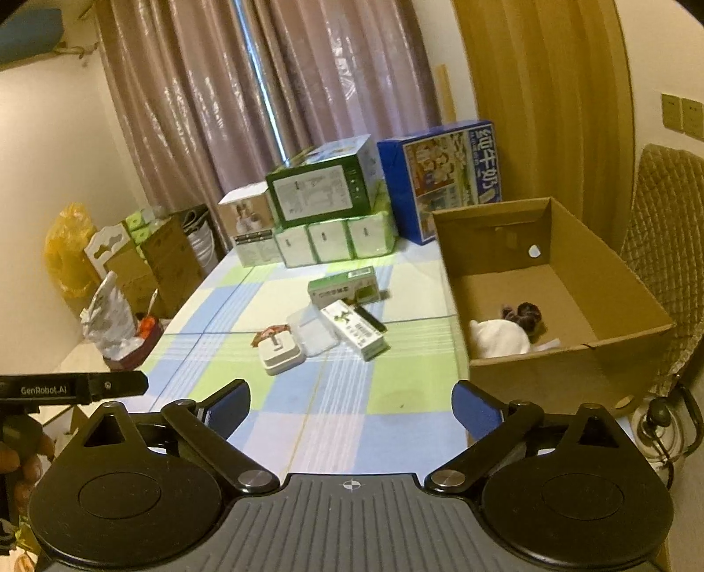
- Is the cardboard box at (x=568, y=374) nearer the camera than the spot at pixel (x=174, y=345) is? Return a boolean.
- true
- Which is at less depth: the spot at pixel (x=273, y=188) or the spot at pixel (x=258, y=171)?
- the spot at pixel (x=273, y=188)
- Depth of the spot at pixel (x=313, y=446) from the viewer?
- 36.4 cm
- Of the two, the spot at pixel (x=169, y=225) and the spot at pixel (x=443, y=45), which is closest to the camera?
- the spot at pixel (x=443, y=45)
- Looking at this photo, what's the depth of the spot at pixel (x=450, y=545)?
- 4.0 cm
- Now find how far the cardboard box at (x=568, y=374) is from the spot at pixel (x=313, y=446).
- 28.6 cm
- Checking: how far is the spot at pixel (x=174, y=345) from the spot at pixel (x=450, y=545)?
- 70.3 cm
